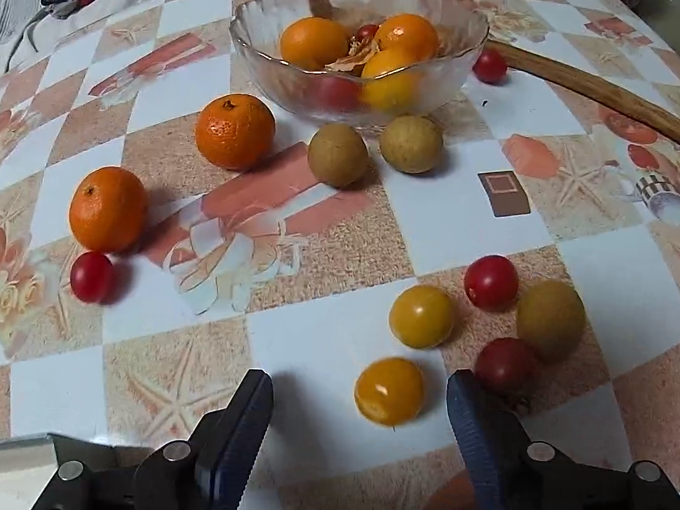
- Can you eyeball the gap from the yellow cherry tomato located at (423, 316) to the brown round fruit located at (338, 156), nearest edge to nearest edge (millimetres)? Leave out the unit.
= 56
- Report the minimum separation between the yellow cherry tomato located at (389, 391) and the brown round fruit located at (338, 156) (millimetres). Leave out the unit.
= 76
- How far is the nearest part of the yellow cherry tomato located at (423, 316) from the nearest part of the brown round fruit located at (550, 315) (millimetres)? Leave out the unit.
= 22
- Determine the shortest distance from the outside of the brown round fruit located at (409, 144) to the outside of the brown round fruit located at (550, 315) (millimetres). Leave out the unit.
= 67
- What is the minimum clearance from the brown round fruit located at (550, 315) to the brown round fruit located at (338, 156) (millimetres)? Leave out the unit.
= 80
